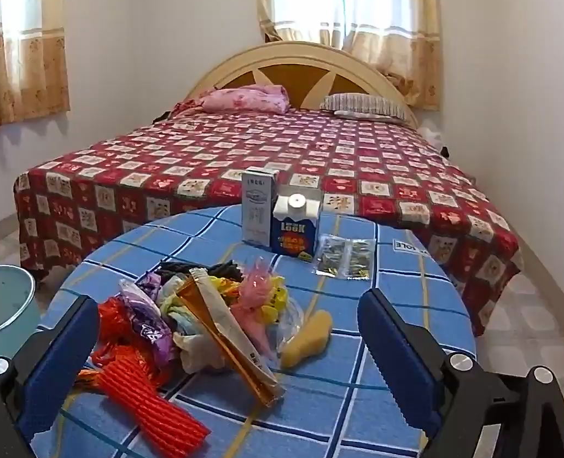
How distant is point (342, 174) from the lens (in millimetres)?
957

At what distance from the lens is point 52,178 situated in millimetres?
955

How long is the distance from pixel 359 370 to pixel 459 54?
275.4cm

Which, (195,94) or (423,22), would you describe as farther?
(195,94)

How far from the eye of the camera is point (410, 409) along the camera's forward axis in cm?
7.6

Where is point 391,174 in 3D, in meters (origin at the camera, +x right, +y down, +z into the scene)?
(0.347, -0.163, 1.010)

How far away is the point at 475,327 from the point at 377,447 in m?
0.787

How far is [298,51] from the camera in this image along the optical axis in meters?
2.427

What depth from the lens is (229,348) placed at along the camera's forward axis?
290mm

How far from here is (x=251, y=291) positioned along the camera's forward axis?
29.6 centimetres

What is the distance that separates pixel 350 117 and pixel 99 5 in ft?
7.220

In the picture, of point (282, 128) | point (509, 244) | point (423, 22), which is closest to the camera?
point (509, 244)

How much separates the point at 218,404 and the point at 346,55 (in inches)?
104.07

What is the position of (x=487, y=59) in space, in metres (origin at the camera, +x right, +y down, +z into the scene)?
(1.731, -1.288, 2.108)

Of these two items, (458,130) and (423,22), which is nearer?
(423,22)

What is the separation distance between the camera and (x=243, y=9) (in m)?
2.372

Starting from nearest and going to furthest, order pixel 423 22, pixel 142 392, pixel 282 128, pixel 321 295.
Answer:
pixel 142 392, pixel 321 295, pixel 282 128, pixel 423 22

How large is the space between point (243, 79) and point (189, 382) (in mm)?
2675

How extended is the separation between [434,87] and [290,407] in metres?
2.713

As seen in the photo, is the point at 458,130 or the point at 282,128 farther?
the point at 458,130

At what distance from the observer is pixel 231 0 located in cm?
235.3

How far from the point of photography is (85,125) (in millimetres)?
2227

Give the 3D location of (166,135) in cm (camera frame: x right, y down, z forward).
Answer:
(-55.0, -44.8, 150.9)
